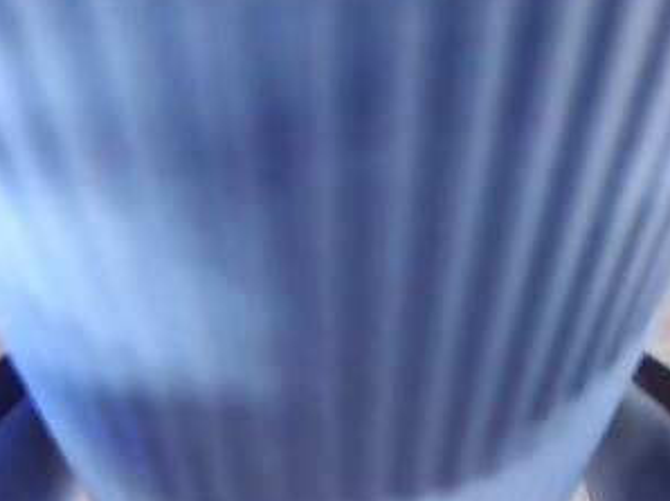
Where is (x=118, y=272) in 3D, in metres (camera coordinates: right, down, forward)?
(-0.014, 0.001, 0.068)

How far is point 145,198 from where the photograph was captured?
2.46 inches

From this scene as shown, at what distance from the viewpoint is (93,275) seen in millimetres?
69

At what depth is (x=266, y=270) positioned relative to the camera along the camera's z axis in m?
0.07

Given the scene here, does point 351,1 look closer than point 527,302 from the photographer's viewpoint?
Yes

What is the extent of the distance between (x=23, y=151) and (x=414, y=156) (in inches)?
0.95

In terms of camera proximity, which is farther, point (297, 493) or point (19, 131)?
point (297, 493)

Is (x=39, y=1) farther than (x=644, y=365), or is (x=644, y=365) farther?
(x=644, y=365)

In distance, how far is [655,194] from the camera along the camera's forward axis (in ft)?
0.23

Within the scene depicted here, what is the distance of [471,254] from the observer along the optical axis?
2.63 inches

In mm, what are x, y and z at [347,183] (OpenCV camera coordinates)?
(1, -4, 61)

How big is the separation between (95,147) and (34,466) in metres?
0.05

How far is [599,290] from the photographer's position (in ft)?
0.25

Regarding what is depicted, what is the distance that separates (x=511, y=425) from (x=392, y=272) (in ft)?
0.08

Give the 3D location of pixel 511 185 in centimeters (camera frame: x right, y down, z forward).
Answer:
(1.1, -0.4, 6.3)

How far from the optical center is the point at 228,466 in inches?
3.26

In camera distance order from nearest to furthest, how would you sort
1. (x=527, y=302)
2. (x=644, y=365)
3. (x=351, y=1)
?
(x=351, y=1)
(x=527, y=302)
(x=644, y=365)

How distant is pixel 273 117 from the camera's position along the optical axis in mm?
57

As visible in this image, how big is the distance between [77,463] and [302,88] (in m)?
0.05

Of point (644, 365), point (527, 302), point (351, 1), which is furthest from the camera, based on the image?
point (644, 365)

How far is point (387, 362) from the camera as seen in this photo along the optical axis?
0.07 m
